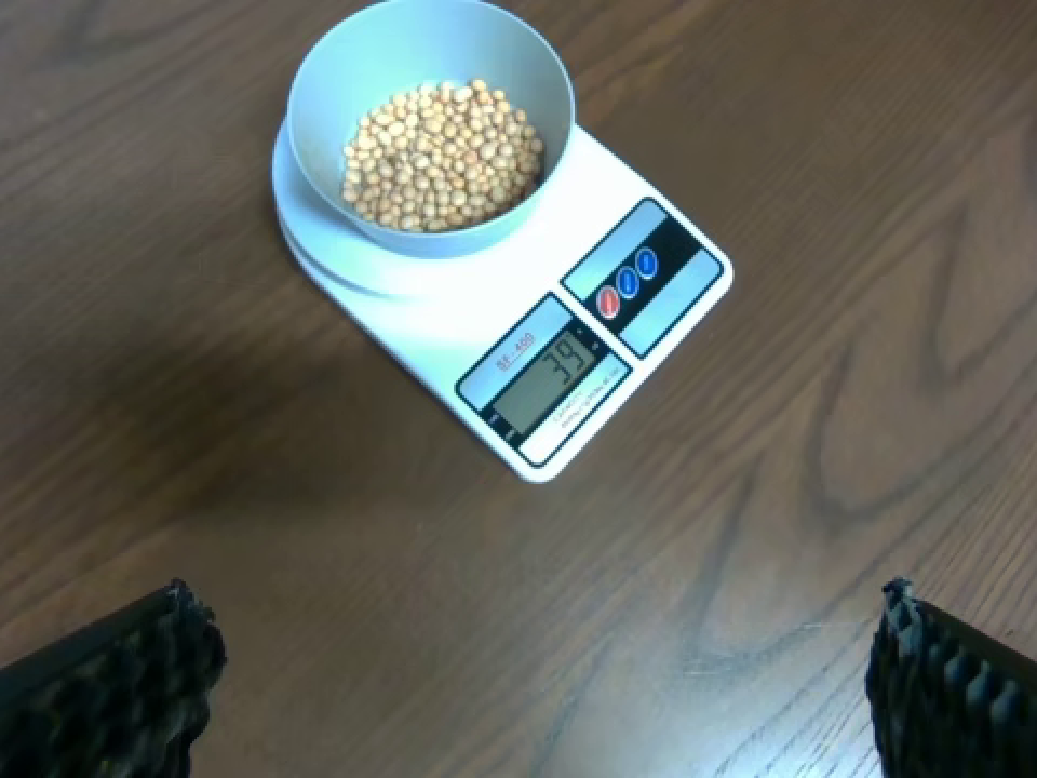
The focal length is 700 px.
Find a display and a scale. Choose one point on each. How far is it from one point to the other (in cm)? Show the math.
Display: at (567, 359), depth ≈ 33.5 cm
Scale: at (532, 327), depth ≈ 33.6 cm
Gap in the image plane ≈ 2.3 cm
Depth gap = 33.6 - 33.5 = 0.1 cm
Straight-line distance = √(gap in the image plane² + depth gap²) = √(2.3² + 0.1²) = 2.3 cm
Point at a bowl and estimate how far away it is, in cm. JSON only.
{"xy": [407, 44], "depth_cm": 32.3}
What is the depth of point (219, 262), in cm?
35.9
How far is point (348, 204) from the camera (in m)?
0.317
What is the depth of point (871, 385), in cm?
36.0
